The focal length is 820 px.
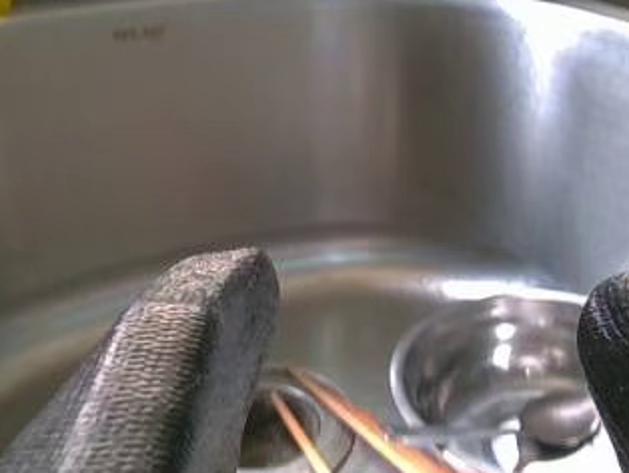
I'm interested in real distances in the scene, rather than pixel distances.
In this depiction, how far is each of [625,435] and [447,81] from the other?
17.38 inches

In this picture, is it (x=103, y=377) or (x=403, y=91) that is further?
(x=403, y=91)

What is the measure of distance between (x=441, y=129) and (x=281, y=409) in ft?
0.667

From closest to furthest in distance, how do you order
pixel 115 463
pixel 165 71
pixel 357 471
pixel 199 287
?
pixel 115 463, pixel 199 287, pixel 357 471, pixel 165 71

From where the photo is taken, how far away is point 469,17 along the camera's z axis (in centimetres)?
49.6

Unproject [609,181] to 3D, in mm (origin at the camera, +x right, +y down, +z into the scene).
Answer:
(170, -32, 454)

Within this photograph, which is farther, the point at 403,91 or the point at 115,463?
the point at 403,91

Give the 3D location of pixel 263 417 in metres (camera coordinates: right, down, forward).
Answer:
(-0.028, 0.103, 0.473)

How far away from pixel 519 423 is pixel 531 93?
0.195 meters

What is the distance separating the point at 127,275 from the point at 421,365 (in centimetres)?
20.5

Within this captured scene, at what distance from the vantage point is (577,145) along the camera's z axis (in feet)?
1.533

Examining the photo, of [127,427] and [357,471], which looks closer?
[127,427]

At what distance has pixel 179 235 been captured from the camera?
1.768 ft

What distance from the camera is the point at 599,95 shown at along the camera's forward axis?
447 millimetres

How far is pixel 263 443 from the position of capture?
1.491ft

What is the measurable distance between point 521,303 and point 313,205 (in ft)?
0.540

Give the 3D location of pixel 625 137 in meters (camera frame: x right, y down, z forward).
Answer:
(0.173, -0.055, 0.436)

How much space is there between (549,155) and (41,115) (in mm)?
299

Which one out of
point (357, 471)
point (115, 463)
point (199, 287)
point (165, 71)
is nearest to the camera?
point (115, 463)

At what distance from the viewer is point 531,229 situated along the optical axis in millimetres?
511

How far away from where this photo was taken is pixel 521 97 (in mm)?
488

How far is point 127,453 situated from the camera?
0.062 meters

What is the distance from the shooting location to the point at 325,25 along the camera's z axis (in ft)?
1.684
